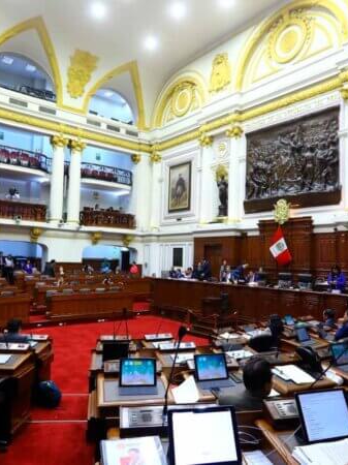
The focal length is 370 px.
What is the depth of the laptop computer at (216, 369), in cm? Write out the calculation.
Edge pixels: (196, 382), (234, 382)
Real span ≈ 30.2 cm
Span in the image = 234 - 196 = 38 px
Distance from the camera = focal length * real span / span in the image = 370 * 30.2 / 38 = 294.1 cm
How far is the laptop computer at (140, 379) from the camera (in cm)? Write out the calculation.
Edge pixels: (118, 376), (157, 376)
Real span ≈ 29.4 cm
Span in the image = 157 - 118 = 39 px
Distance from the camera = focal length * real span / span in the image = 370 * 29.4 / 39 = 278.9 cm
